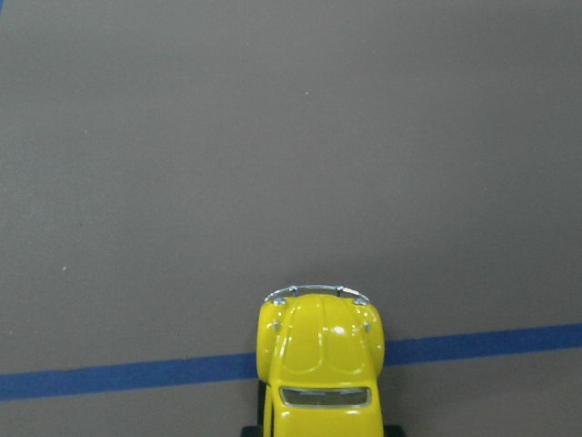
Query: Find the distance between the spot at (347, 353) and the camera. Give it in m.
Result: 0.137 m.
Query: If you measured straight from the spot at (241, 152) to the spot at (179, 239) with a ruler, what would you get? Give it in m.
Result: 0.048 m.
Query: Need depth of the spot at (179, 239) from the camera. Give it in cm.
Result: 19.1 cm.
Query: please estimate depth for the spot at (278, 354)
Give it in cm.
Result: 13.7 cm.
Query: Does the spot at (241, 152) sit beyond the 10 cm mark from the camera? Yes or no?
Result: Yes.
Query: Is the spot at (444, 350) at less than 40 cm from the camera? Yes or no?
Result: Yes.
